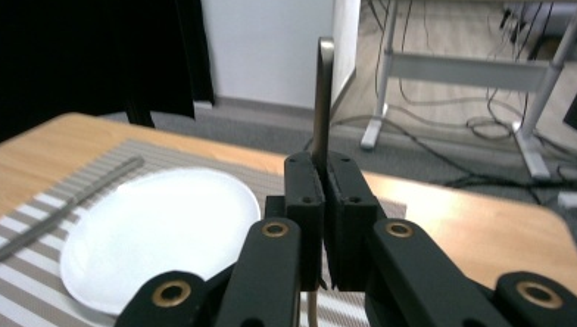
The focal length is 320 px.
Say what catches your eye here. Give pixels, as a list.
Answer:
- fork (324, 95)

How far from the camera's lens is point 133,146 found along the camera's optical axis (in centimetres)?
51.6

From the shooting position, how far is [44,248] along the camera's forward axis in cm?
34.4

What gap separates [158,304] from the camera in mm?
54

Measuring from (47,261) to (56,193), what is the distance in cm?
12.3

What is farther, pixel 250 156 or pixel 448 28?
pixel 448 28

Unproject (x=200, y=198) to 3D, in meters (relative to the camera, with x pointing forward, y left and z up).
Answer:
(0.397, 0.109, -0.043)

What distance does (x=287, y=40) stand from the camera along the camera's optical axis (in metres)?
1.736

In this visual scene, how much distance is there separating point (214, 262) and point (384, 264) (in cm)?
28.1

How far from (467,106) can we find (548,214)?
6.282 feet

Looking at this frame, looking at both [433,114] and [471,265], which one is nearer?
[471,265]

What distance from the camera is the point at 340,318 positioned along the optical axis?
0.899ft

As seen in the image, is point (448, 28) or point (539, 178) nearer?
point (539, 178)

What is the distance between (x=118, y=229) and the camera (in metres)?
0.359

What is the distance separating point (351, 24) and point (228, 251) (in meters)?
2.006

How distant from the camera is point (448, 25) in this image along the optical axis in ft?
12.157

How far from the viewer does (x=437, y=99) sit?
7.023 feet

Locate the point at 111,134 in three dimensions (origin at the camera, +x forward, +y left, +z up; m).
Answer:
(0.548, 0.306, 0.050)
